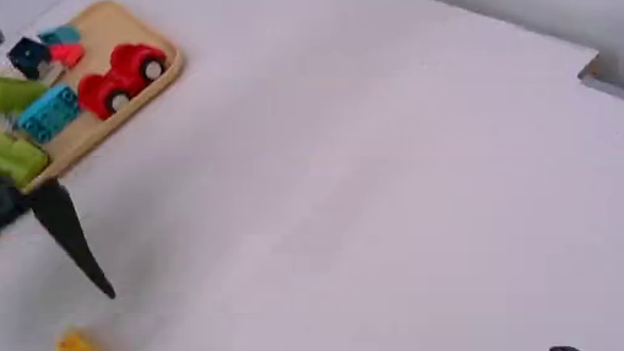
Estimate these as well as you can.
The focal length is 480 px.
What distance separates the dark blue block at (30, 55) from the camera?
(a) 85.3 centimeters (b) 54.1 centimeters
b

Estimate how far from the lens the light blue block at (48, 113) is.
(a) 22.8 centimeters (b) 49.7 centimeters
b

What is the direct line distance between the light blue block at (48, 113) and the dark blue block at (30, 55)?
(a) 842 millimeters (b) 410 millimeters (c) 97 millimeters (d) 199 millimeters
c

